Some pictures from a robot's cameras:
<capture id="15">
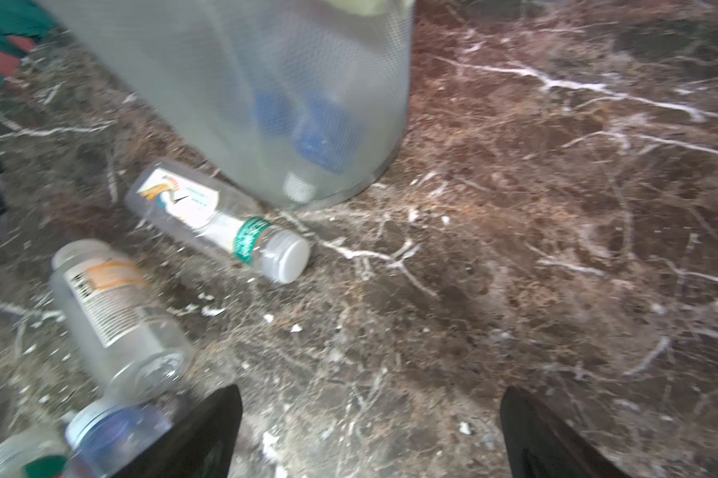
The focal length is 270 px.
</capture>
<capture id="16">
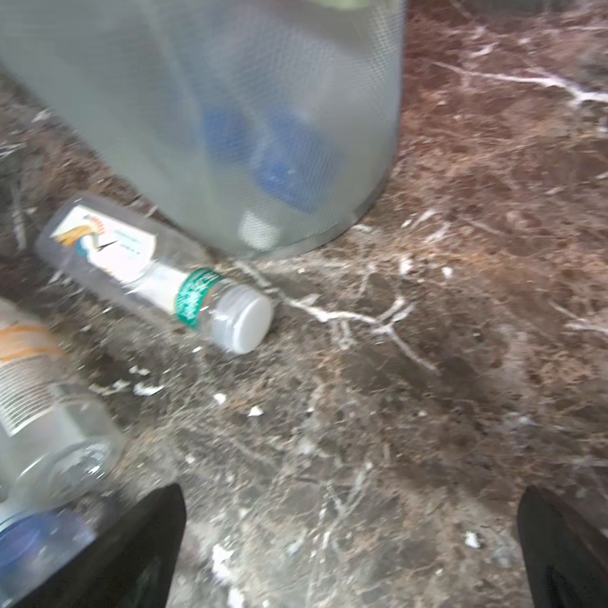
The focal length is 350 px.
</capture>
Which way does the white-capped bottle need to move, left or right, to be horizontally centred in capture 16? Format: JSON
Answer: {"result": "right"}
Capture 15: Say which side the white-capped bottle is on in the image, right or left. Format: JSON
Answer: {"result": "left"}
